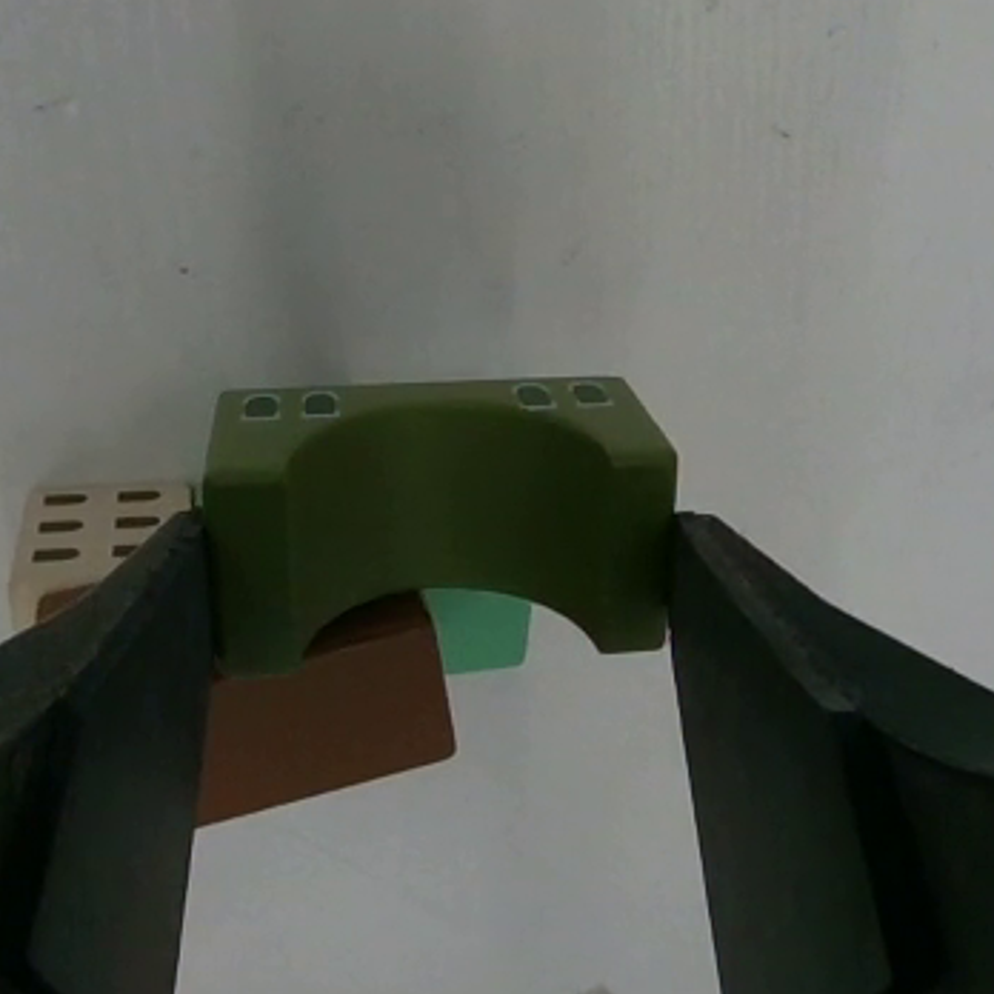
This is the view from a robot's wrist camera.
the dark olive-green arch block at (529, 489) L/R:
right
